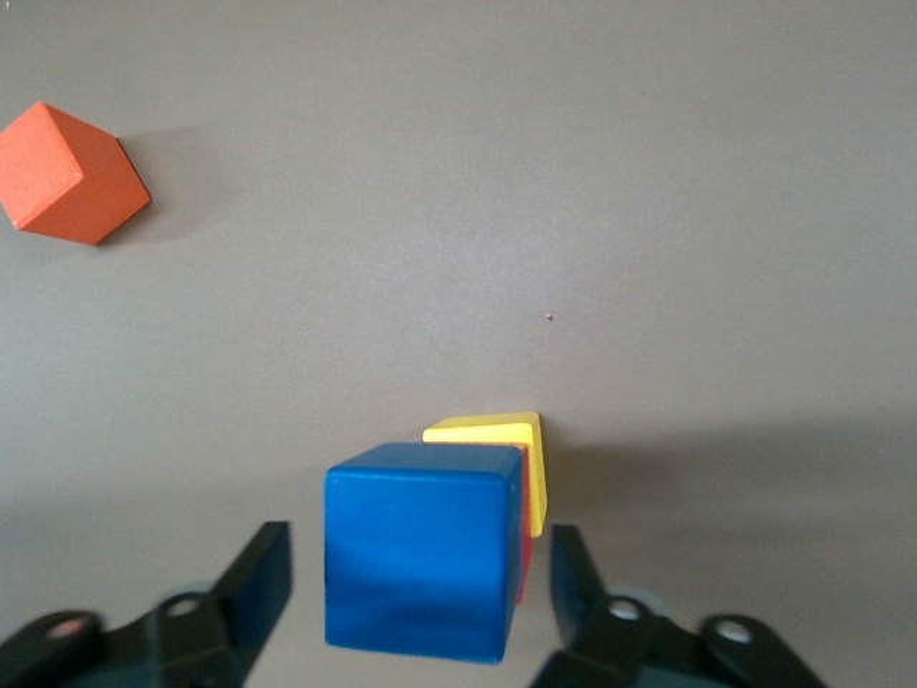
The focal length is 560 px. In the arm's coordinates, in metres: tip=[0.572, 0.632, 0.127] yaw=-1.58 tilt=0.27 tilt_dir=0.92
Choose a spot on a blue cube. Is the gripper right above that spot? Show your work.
Blue cube: pixel (420, 551)
Where the gripper would land: (425, 548)
Gap right in the image ~ 0.006 m
Gap up in the image ~ 0.006 m
Image right, in the arm's axes = (cos(yaw), sin(yaw)) = (cos(-1.58), sin(-1.58)) = (-0.009, -1.000)
Image up, in the arm's axes = (-sin(yaw), cos(yaw)) = (1.000, -0.009)
Move = gap right * image right + gap up * image up = 0.006 * (-0.009, -1.000) + 0.006 * (1.000, -0.009) = (0.006, -0.006) m
Target = tip + move = (0.572, 0.632) + (0.006, -0.006) = (0.578, 0.626) m
Length of the move = sqrt(0.006**2 + (-0.006)**2) = 0.008 m
Lined up (within 0.02 m)? 0.008 < 0.02, so yes
